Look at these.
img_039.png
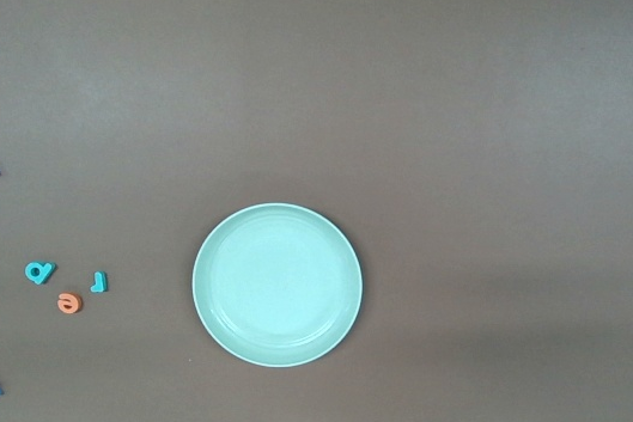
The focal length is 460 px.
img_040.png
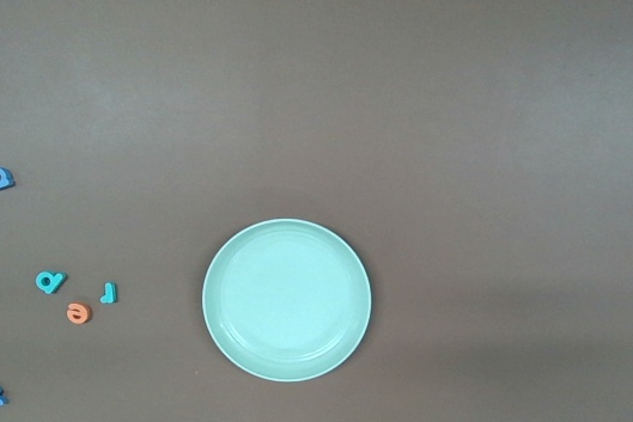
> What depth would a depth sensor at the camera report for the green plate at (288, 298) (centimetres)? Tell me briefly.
The camera sees the green plate at (288, 298) at a depth of 56.8 cm.
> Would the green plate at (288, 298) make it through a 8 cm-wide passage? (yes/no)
no
